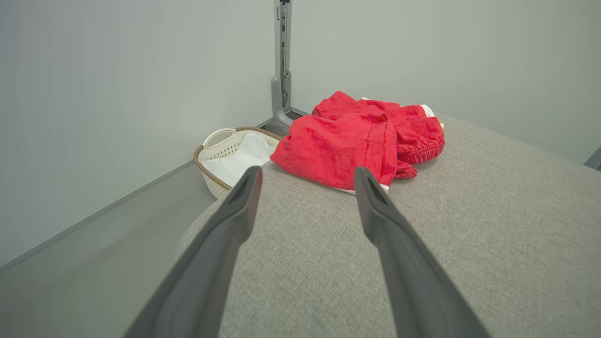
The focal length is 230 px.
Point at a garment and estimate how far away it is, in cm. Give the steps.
Location: (360, 136)
Edges: (288, 132), (437, 156)
Size in the image = √((437 − 288)² + (156 − 132)²) = 151 px
Physical size ≈ 19.1 cm
Depth = focal length × physical size ÷ size in the image = 230 × 19.1 ÷ 151 = 29.1 cm
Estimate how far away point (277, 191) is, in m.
0.266
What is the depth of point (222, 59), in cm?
64.9
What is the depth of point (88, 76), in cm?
41.4
